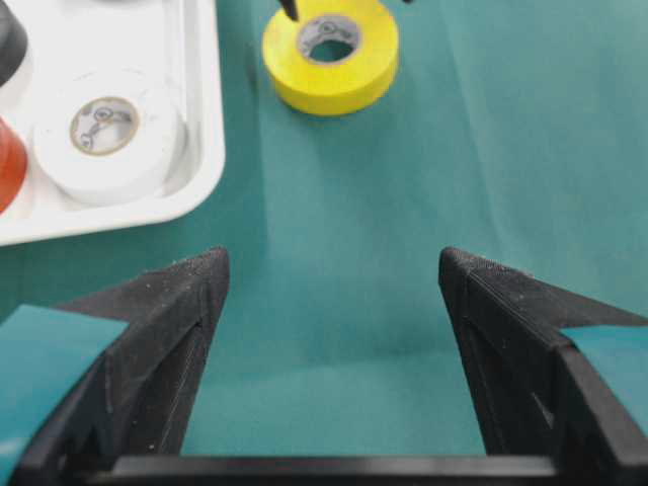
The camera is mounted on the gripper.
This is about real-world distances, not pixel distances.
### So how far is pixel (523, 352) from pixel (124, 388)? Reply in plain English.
The distance is about 5.8 centimeters.

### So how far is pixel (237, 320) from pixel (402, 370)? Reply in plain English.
The distance is about 7.5 centimeters.

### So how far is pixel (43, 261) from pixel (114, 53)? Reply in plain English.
The distance is about 12.7 centimeters.

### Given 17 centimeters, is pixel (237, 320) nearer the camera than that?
nope

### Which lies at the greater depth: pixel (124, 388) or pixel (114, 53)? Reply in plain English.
Pixel (114, 53), by depth.

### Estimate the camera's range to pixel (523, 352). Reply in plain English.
Depth: 9.6 centimeters.

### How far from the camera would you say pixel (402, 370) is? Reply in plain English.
About 26.9 centimeters from the camera.

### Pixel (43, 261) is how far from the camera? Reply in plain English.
Its depth is about 30.7 centimeters.

